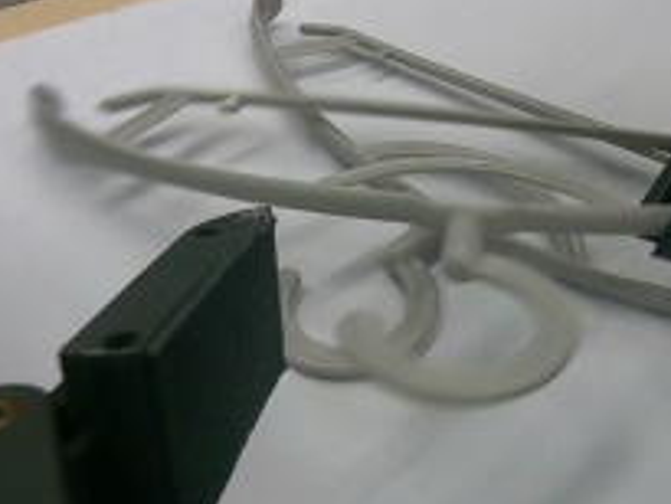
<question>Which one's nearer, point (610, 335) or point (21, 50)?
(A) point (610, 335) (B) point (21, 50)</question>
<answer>A</answer>
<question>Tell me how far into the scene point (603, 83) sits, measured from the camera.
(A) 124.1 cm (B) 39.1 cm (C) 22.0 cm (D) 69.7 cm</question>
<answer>B</answer>
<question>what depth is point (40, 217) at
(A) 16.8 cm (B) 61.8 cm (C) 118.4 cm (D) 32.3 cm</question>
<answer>D</answer>
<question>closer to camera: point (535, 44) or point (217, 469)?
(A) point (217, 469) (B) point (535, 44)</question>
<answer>A</answer>
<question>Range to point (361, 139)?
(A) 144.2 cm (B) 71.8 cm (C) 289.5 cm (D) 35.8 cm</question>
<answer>D</answer>
